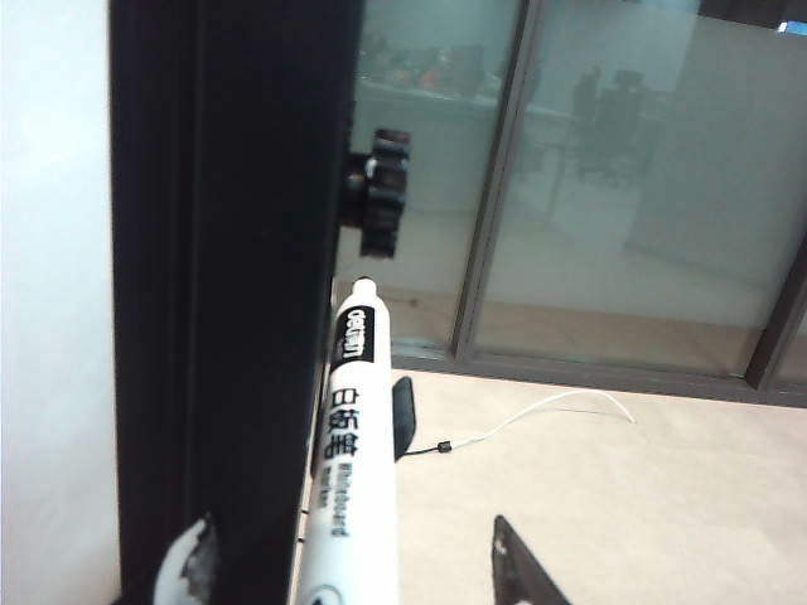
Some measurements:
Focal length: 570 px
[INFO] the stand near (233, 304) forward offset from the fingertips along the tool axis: 1.4 centimetres.
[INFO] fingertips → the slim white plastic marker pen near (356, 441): 1.3 centimetres.
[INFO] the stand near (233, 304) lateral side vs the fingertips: Left.
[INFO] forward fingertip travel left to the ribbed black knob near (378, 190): 2.3 centimetres.
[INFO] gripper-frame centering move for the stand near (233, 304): Left by 1.9 centimetres, then up by 3.4 centimetres.
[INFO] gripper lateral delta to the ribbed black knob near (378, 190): Right by 0.3 centimetres.
